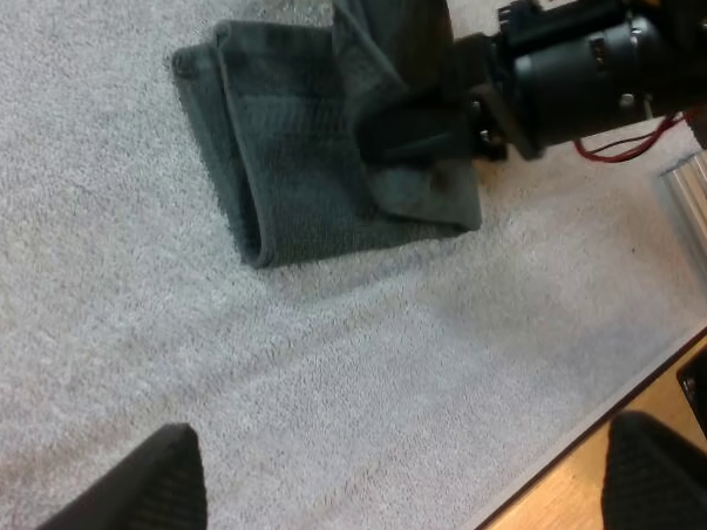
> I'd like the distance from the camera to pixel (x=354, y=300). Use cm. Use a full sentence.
The distance from the camera to pixel (x=354, y=300) is 40.5 centimetres.
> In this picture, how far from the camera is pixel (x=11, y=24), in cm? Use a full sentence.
In this image, the depth of pixel (x=11, y=24) is roughly 35.2 centimetres.
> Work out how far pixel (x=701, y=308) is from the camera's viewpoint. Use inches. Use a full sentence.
From where the picture was taken, pixel (x=701, y=308) is about 22.4 inches away.
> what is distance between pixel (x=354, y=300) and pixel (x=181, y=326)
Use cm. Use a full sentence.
The direct distance between pixel (x=354, y=300) and pixel (x=181, y=326) works out to 10.0 centimetres.
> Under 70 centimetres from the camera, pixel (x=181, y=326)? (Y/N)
Y
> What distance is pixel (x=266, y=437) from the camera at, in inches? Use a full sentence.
From the viewpoint of this photo, pixel (x=266, y=437) is 14.1 inches away.
